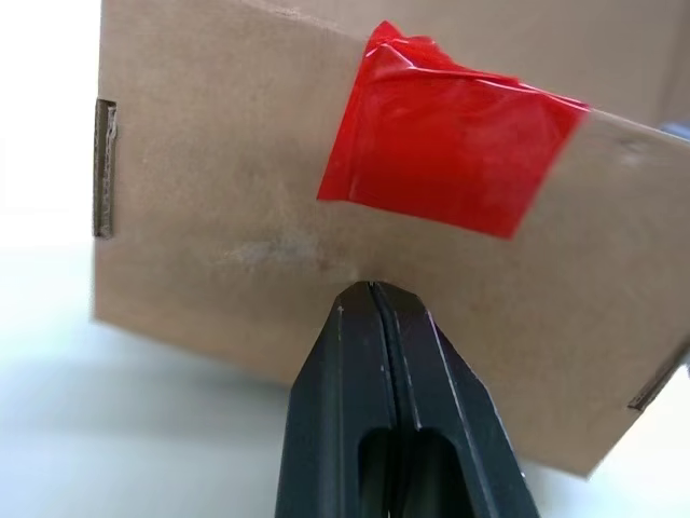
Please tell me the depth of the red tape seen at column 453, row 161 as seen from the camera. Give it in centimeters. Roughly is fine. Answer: 8 centimeters or so.
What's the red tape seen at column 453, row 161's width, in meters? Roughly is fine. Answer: Somewhere near 0.04 meters.
